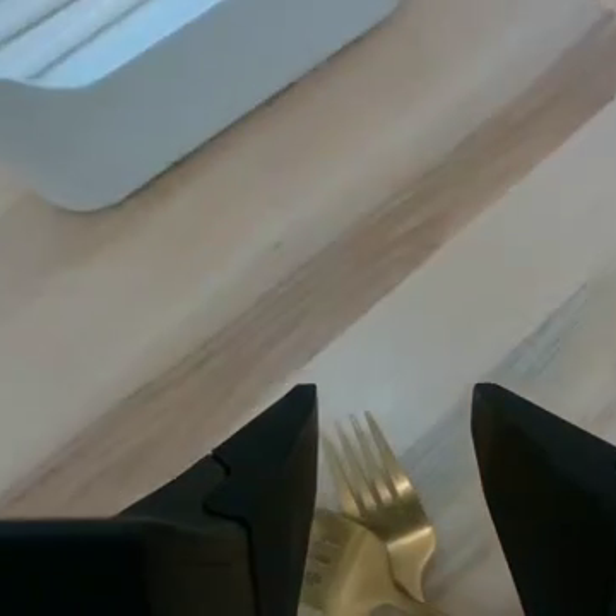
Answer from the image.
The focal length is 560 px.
Should a person facing the camera turn left to look at the white bin at x=91, y=136?
Answer:
no
To push the white bin at x=91, y=136 out of the shot without it ever being centred, should the camera turn left or right?
Answer:
right
